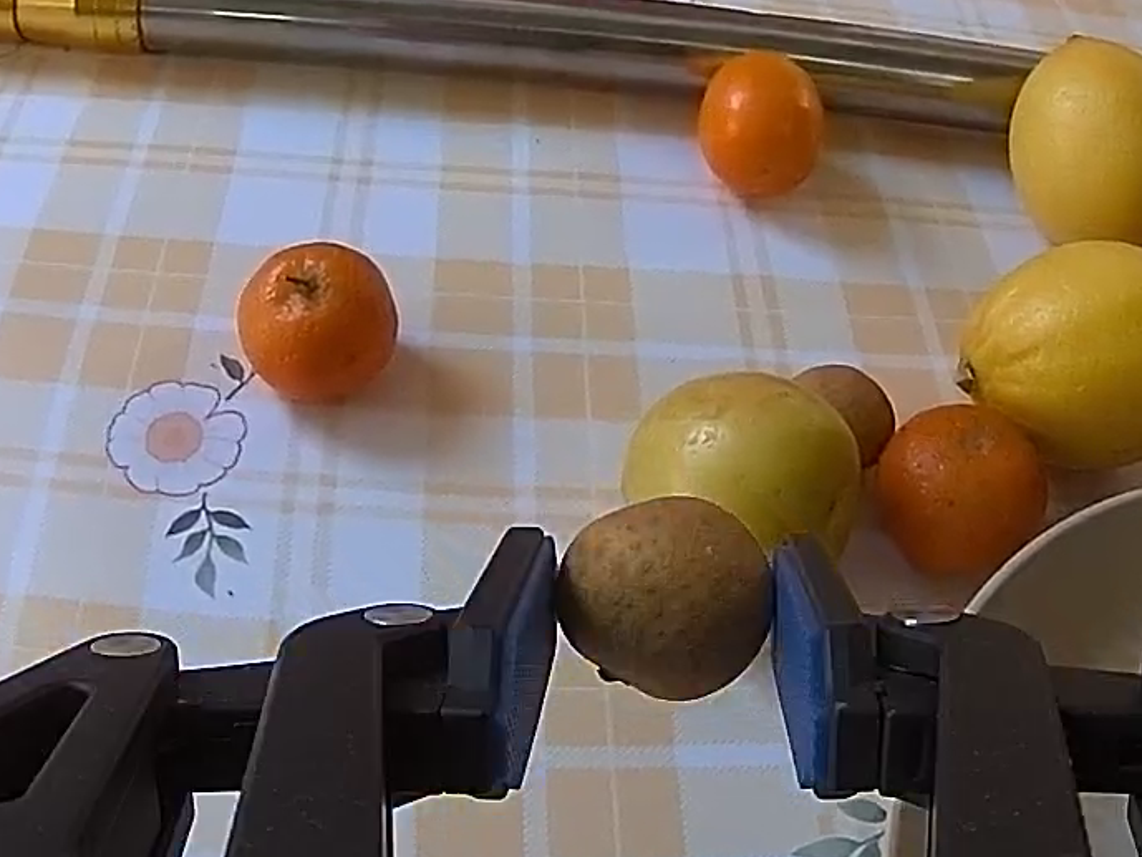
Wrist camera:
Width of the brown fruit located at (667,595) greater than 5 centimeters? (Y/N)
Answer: N
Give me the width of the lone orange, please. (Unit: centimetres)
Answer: 3.5 centimeters
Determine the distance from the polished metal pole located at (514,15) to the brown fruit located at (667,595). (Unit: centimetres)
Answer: 24.0 centimeters
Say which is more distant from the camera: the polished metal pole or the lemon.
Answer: the polished metal pole
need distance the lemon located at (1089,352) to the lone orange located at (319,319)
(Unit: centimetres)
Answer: 16.6 centimeters
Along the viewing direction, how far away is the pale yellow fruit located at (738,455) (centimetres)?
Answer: 22.8 centimeters
